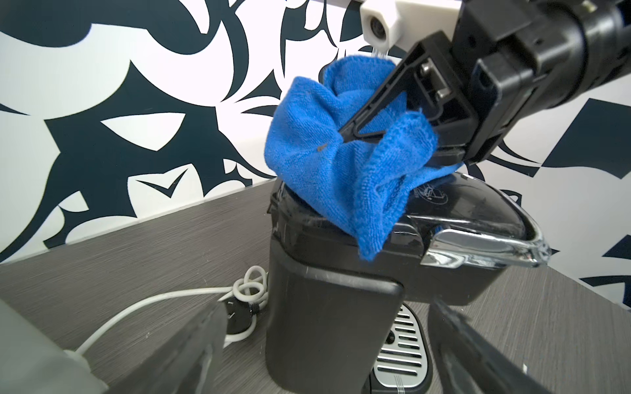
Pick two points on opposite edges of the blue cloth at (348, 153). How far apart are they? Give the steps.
Physical span ≈ 9.8 cm
Edges: (304, 199), (405, 96)
Span in the image = √((405 - 304)² + (199 - 96)²) = 144 px
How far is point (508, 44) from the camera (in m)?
0.11
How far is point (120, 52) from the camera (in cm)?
32.9
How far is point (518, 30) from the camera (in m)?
0.11
